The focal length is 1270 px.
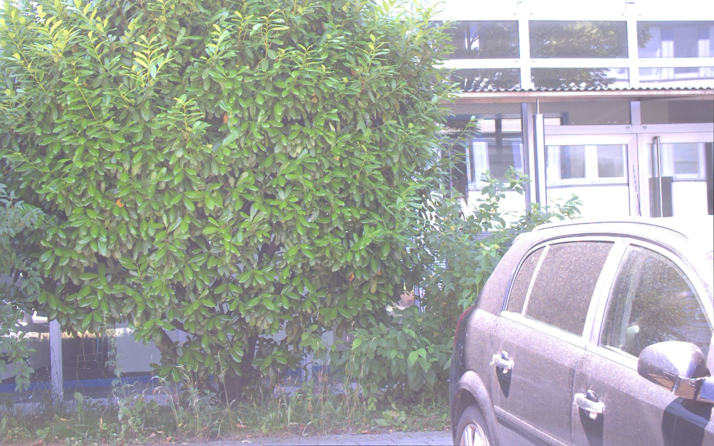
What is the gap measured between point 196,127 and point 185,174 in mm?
319

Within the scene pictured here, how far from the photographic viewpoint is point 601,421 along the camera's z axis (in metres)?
4.32

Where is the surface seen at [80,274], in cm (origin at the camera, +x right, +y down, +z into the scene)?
(-179, 36, 832)

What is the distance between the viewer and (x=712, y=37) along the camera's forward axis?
14.6 meters

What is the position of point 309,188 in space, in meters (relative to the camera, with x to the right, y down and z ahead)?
(-0.29, -0.19, 8.29)

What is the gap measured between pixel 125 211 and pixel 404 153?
6.38 ft

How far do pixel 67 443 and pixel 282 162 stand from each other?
7.32 ft

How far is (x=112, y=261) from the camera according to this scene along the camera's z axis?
26.7 feet

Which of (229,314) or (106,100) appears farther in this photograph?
(229,314)

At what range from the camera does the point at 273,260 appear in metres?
8.58

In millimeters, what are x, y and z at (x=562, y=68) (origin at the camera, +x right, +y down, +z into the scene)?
(2149, -1539, 13171)

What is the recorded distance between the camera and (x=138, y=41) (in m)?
8.21

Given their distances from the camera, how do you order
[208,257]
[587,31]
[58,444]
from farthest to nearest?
[587,31], [208,257], [58,444]

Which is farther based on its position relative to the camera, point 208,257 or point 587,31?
point 587,31

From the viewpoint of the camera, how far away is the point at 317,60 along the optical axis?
8325 mm

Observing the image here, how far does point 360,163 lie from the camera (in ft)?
28.2

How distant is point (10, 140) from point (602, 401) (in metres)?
5.28

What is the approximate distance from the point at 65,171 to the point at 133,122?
56 cm

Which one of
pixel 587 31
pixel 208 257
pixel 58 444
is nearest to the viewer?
pixel 58 444

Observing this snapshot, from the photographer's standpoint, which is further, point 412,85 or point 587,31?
point 587,31

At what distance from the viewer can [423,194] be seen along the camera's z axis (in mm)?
8680

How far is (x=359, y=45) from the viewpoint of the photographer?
29.5ft

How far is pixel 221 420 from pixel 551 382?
4.16 meters
